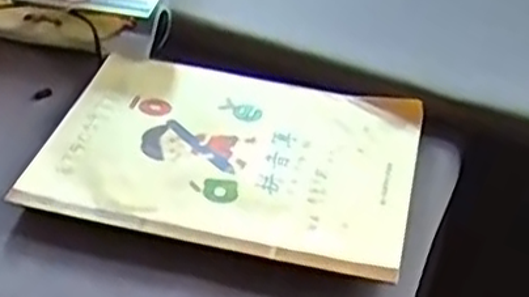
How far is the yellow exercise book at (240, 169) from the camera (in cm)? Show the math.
Opposite edges: (15, 181), (405, 242)
Actual size ~ 22.6 cm
Size in pixels = sqrt((405 - 15)**2 + (242 - 181)**2) = 395 px
Focal length ~ 830 px
Depth = focal length * actual size / size in pixels = 830 * 22.6 / 395 = 47.5 cm
